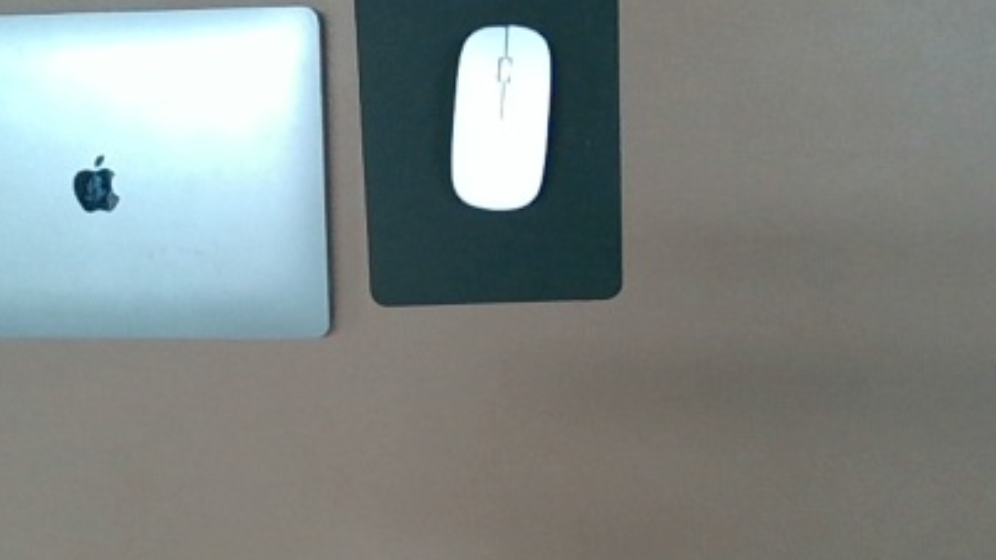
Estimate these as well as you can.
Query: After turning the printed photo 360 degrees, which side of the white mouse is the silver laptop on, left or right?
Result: left
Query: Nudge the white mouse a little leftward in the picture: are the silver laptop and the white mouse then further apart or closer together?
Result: closer together
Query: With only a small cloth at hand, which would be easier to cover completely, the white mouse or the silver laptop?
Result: the white mouse
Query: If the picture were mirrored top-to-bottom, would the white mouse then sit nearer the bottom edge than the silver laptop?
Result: yes
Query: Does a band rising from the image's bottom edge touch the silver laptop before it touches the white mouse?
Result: yes
